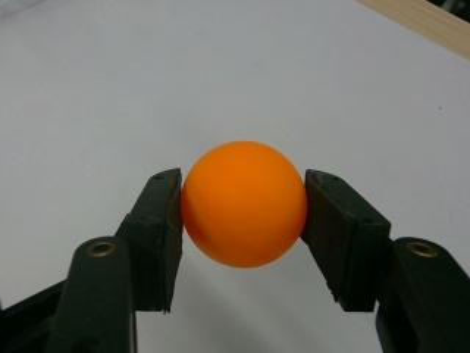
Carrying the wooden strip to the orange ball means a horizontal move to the left in the frame.
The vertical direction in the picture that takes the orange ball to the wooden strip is up.
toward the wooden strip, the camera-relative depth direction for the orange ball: farther
